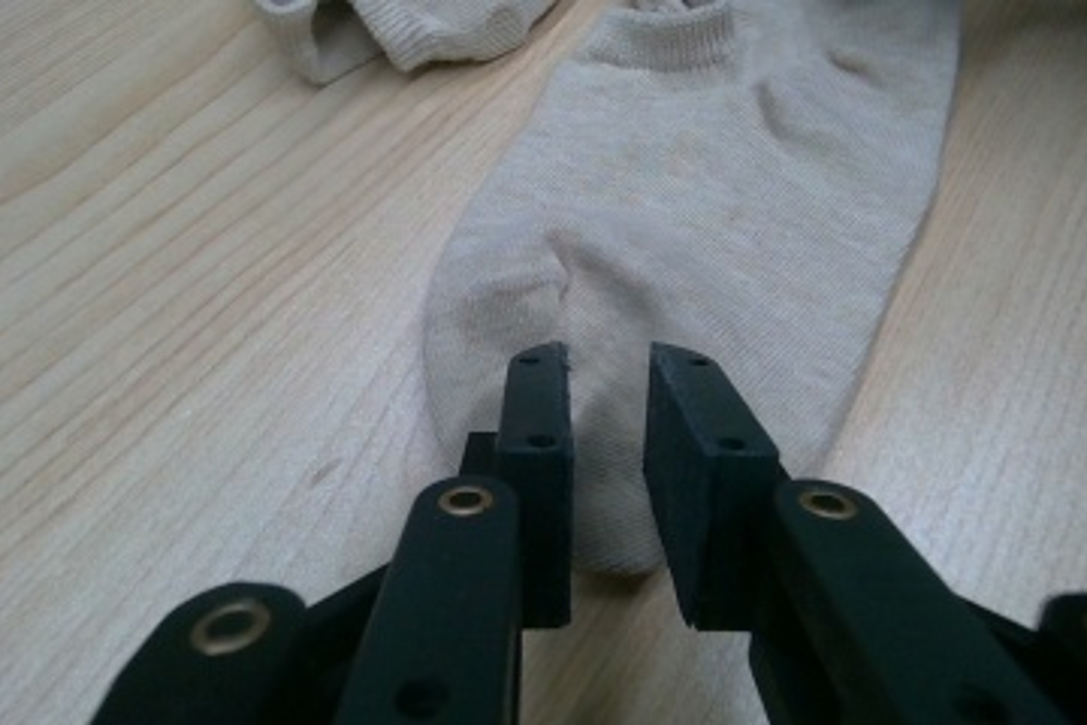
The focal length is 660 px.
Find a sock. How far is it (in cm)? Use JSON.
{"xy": [695, 209], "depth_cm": 12.6}
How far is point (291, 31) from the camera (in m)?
0.142
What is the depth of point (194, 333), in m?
0.125
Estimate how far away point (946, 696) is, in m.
0.046
